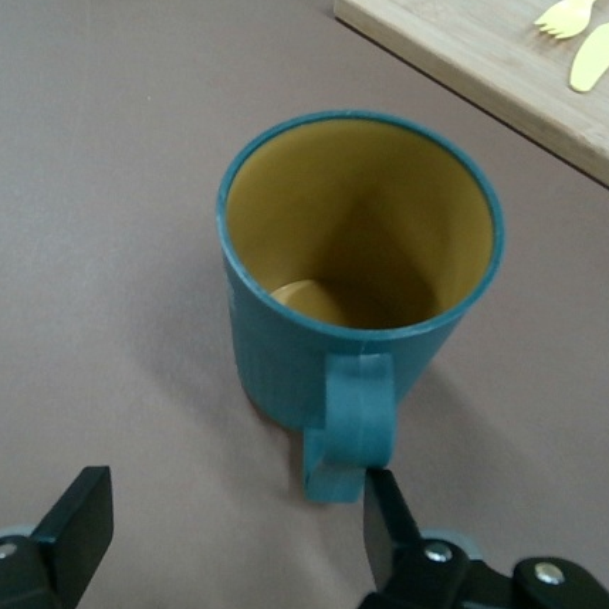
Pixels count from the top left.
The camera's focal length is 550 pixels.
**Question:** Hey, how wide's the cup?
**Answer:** 68 mm

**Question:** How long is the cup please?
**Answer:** 111 mm

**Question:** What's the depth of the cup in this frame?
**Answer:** 209 mm

